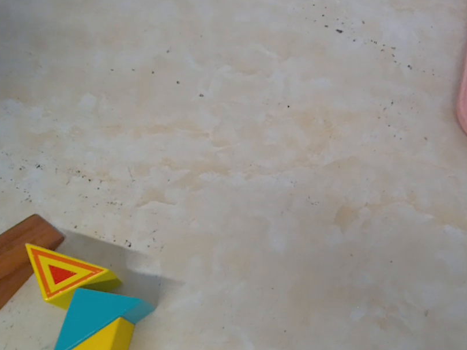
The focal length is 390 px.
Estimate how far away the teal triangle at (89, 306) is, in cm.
22.0
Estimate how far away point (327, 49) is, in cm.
33.4
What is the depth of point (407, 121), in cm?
31.0
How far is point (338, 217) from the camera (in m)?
0.28
